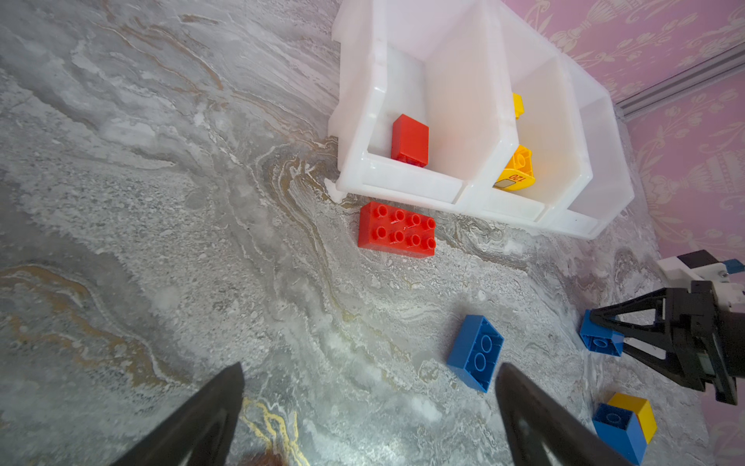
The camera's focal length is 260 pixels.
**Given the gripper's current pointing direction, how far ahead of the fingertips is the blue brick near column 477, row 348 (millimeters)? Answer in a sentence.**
Ignoring sideways offset, the blue brick near column 477, row 348 is ahead of the fingertips along the gripper's pointing direction by 95 millimetres.

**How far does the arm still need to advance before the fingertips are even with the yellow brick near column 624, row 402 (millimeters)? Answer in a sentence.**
Measured along the approach axis, the fingertips are short of the yellow brick near column 624, row 402 by 139 millimetres.

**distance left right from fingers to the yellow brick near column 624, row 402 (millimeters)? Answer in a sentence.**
With respect to the gripper tips, the lateral displacement of the yellow brick near column 624, row 402 is 326 millimetres right.

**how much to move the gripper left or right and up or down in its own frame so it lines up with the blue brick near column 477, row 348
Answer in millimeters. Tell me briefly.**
It's 94 millimetres right and 99 millimetres down.

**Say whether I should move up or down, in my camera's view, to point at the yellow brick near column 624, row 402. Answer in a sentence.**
In the camera picture, the jaws need to travel toward the yellow brick near column 624, row 402 by going down.

